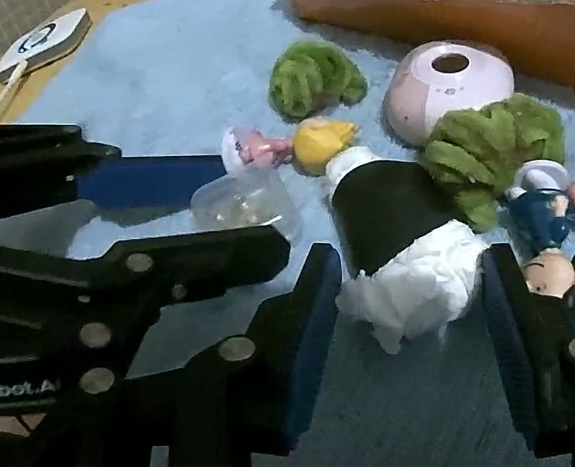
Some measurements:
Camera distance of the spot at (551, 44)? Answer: Around 14 cm.
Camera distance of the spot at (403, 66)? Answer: Around 16 cm.
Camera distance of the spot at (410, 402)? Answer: Around 12 cm.
